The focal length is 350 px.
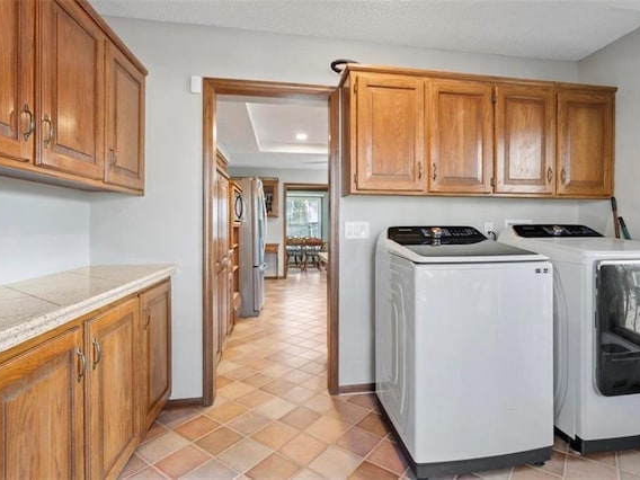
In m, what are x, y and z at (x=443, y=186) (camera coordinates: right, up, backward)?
(0.79, 0.34, -2.22)

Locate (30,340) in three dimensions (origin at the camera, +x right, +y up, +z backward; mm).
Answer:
(-811, -283, -995)

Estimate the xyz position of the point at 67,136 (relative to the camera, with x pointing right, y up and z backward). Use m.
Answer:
(-1.05, 0.43, -1.47)

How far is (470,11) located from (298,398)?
2708 mm

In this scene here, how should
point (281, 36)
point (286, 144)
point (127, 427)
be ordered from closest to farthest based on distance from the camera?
point (127, 427), point (281, 36), point (286, 144)

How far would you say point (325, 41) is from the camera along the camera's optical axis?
239 centimetres

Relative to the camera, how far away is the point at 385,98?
2.13 metres

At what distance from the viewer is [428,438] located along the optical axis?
162cm

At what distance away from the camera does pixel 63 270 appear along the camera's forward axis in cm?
196

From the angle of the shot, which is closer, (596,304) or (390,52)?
(596,304)

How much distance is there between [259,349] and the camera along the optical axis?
3.35m

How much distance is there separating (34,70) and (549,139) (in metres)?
2.78

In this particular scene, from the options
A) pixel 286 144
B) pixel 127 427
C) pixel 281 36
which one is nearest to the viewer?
pixel 127 427

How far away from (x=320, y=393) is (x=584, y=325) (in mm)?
1663

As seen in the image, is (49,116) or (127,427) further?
(127,427)

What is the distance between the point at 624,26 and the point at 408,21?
4.62ft

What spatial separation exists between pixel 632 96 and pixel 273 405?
3161mm

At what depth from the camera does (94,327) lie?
1311 mm

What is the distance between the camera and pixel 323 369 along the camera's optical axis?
2.90 meters

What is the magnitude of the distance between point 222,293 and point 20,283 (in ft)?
5.51

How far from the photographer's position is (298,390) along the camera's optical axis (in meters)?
2.53

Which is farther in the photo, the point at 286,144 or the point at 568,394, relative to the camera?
the point at 286,144

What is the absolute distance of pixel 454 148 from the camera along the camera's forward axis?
2.22 m
